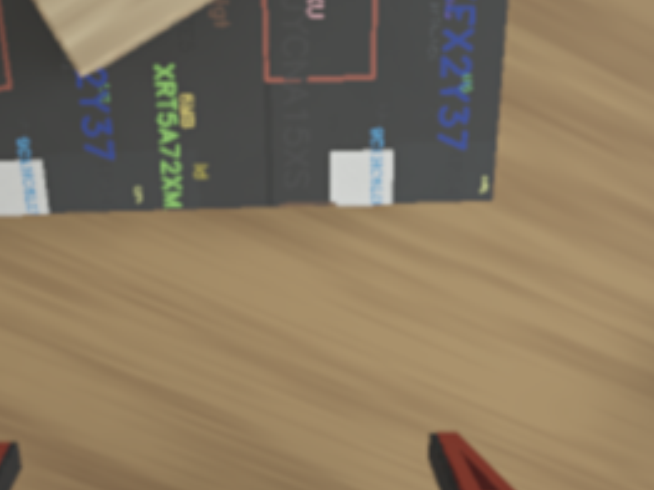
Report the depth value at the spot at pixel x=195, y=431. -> 22.7 cm
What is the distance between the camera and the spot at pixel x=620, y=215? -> 21.8 cm
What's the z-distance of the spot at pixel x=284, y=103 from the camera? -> 18.3 cm
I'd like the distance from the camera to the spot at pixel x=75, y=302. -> 21.3 cm
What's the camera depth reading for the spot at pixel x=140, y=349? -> 21.8 cm
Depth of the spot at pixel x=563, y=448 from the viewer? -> 23.7 cm
